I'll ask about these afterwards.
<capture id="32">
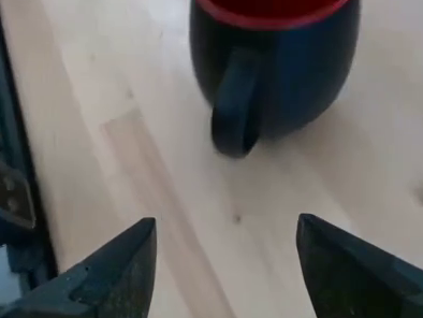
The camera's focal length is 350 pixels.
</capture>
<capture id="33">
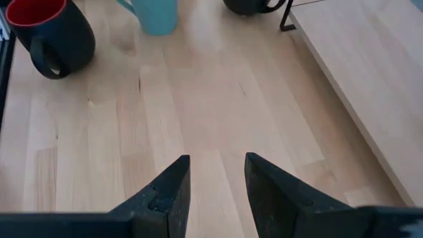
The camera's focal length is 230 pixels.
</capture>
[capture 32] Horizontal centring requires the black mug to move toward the left.
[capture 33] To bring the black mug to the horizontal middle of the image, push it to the right.
